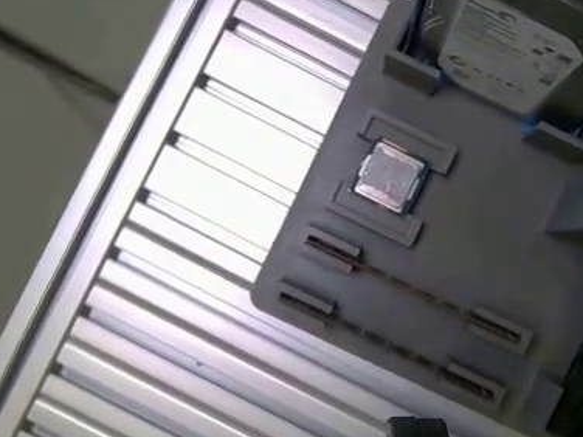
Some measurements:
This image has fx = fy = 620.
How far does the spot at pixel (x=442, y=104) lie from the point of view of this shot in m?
About 0.360 metres

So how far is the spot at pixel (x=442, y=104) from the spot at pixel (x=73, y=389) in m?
About 0.284 metres

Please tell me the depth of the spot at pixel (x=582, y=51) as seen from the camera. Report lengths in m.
About 0.243 metres

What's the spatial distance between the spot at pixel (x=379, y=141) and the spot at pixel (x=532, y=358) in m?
About 0.158 metres

